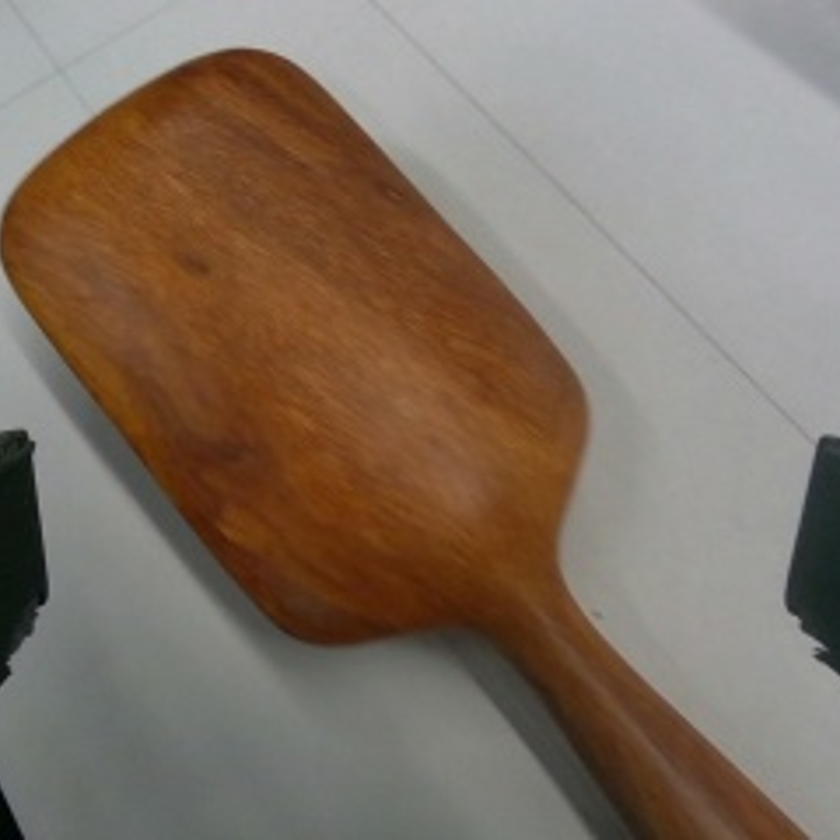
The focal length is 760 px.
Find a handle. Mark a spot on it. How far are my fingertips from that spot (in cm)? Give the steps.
Where the fingertips would meet: at (401, 463), depth ≈ 11.2 cm
Handle: at (673, 785), depth ≈ 14.1 cm
Ahead = object depth - fingertip depth = 14.1 - 11.2 = 2.9 cm
Right of the fingertips ≈ 5.3 cm
Down from the fingertips ≈ 6.2 cm
Total distance = sqrt(ahead^2 + right^2 + down^2) = sqrt(2.9^2 + 5.3^2 + 6.2^2) = 8.7 cm
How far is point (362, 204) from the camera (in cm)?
15.9
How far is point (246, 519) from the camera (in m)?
0.149
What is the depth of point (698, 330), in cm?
19.2
